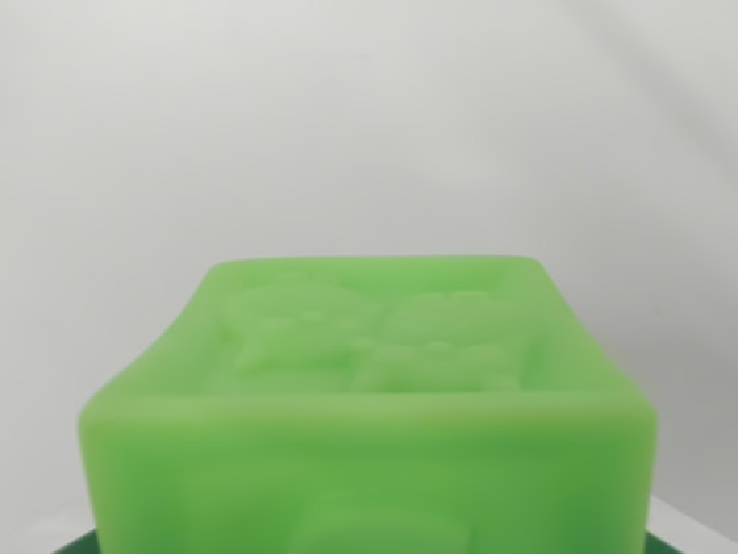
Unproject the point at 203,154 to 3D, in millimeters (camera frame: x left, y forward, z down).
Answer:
(60, 242, -44)

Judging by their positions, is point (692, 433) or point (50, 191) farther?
point (692, 433)

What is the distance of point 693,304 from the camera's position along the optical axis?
0.253 meters

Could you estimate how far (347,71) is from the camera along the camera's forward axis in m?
0.232

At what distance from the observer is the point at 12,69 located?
0.772 ft

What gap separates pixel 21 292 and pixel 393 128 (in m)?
0.154

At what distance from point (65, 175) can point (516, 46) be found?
16.7 cm

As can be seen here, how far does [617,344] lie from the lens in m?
0.258

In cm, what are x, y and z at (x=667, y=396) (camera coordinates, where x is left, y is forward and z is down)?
(-11.9, 26.4, 4.8)

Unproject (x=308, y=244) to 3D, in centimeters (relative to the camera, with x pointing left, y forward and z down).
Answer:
(2.3, 25.0, -1.2)

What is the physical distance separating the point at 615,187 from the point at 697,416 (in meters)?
0.102

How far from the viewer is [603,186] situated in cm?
24.1

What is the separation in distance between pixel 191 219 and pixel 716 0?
0.198 meters

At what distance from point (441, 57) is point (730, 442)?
19.3 centimetres

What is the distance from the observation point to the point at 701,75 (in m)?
0.229

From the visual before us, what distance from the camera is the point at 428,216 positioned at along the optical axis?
24.6 cm

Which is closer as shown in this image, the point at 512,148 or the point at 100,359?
the point at 512,148

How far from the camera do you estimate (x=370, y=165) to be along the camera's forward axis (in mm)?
241

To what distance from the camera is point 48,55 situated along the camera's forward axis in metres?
0.234

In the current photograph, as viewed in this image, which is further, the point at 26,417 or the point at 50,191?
the point at 26,417

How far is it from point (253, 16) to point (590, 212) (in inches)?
5.43
